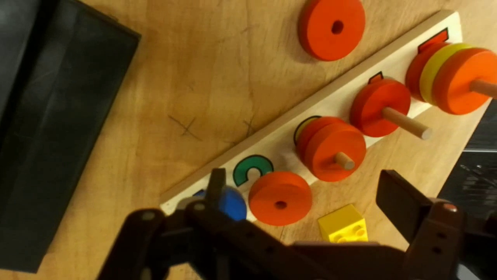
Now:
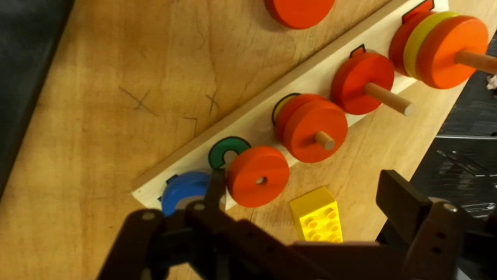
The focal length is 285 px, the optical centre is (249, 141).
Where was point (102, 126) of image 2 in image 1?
[152, 150]
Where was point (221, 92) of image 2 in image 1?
[257, 118]
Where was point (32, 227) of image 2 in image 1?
[86, 241]
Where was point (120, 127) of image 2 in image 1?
[168, 151]
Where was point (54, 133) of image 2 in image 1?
[112, 158]
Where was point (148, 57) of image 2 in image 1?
[196, 89]
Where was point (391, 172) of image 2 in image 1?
on the gripper
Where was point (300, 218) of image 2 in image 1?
[329, 235]
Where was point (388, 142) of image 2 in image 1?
[413, 161]
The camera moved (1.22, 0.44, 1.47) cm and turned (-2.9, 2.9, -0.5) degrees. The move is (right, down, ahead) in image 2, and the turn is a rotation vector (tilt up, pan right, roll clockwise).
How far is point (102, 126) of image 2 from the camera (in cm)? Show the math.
Same point in image 1: (152, 150)
Lens distortion: small
With the camera's turn undone = (152, 150) rotated by (2.9, -2.9, 0.5) degrees = (136, 135)
Shift in x = 136 - 102 = 34 px
Pixels from centre = 136 - 249 = -113 px
Depth = (focal length * move right - pixels from centre * move ahead) / shift = (285 * 1.22 - (-113) * 1.47) / 34 = (347.7 - (-166.11)) / 34 = 513.81 / 34 = 15.1 cm
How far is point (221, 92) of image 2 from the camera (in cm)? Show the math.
Same point in image 1: (257, 118)
Lens distortion: small
With the camera's turn undone = (257, 118) rotated by (2.9, -2.9, 0.5) degrees = (243, 103)
Shift in x = 243 - 221 = 22 px
Pixels from centre = 243 - 249 = -6 px
Depth = (focal length * move right - pixels from centre * move ahead) / shift = (285 * 1.22 - (-6) * 1.47) / 22 = (347.7 - (-8.82)) / 22 = 356.52 / 22 = 16.2 cm
